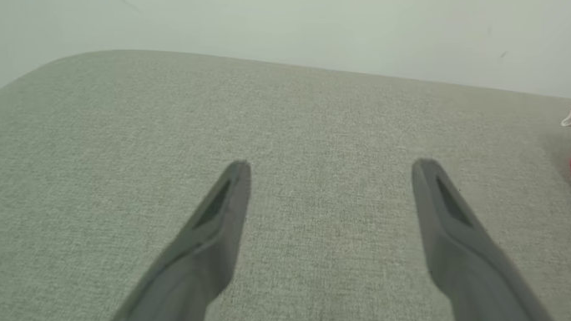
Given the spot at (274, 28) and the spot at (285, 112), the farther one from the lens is the spot at (274, 28).
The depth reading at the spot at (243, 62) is 467 mm.
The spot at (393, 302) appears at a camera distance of 206 mm.
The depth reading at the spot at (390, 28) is 607 mm.
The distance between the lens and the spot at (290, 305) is 206 mm.
